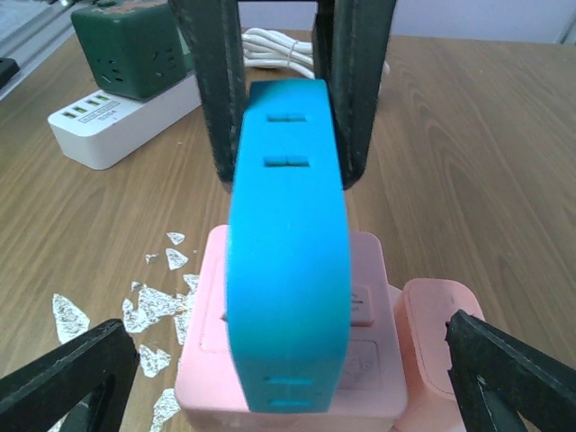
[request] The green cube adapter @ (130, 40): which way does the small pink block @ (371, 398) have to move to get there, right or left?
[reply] left
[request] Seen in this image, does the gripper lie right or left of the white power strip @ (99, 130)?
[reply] right
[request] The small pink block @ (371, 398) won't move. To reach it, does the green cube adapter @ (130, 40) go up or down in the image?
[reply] down
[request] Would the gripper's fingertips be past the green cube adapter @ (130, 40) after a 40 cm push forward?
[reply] Yes.
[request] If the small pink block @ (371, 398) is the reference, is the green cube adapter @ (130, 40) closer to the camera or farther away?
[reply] farther
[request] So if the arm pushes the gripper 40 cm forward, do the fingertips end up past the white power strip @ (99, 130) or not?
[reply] Yes.
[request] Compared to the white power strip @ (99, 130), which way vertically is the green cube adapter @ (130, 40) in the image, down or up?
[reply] up
